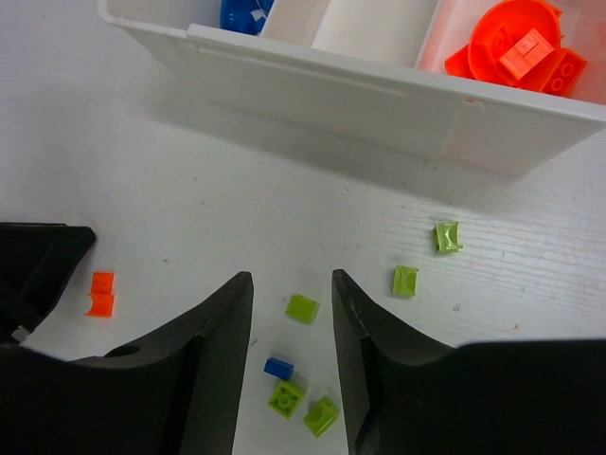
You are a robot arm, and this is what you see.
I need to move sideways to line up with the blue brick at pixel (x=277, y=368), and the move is 1.1 cm to the left.
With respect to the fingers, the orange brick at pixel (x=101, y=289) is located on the left.
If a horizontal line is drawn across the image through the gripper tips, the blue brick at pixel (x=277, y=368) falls below it.
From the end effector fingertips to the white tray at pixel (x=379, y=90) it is 9.4 cm.
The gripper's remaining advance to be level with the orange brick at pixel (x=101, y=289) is 6.1 cm.
